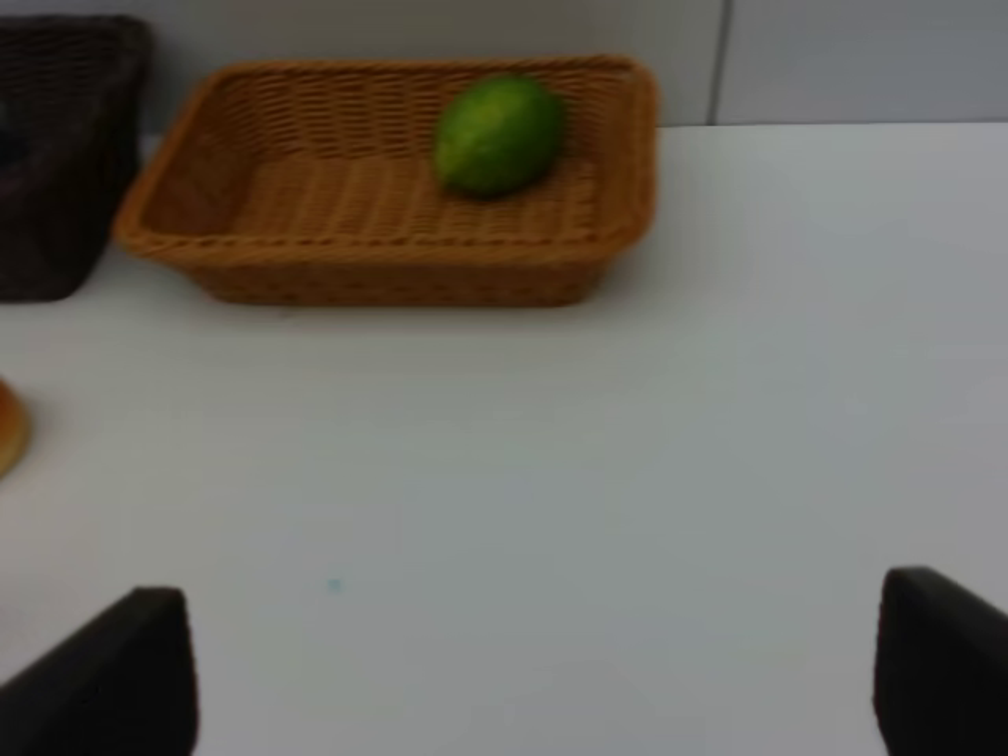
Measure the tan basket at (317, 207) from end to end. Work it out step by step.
Physical size: about 28.7 cm
Endpoints: (137, 181), (655, 181)
Size in the image = 655 - 137 = 518 px
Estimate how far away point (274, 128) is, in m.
0.654
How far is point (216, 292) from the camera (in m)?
0.556
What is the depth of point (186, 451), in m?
0.493
